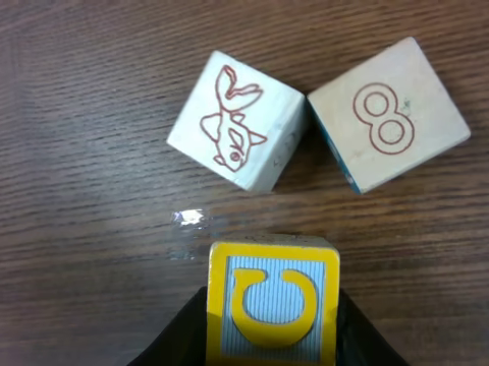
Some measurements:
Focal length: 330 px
How do I reposition the tool tip sideways and up or down so it's aimed at the line drawing located at [224, 127]? Answer in a sentence.
To face the line drawing located at [224, 127] head-on, the hand should translate 13 mm to the left and 47 mm up.
Find the gripper displacement, left-right and up-down in the camera view, that aligns it with the yellow-faced cube located at [273, 270]. Answer in a sentence.
Aiming the tool tip at the yellow-faced cube located at [273, 270] without moving forward requires 1 mm to the right and 23 mm up.
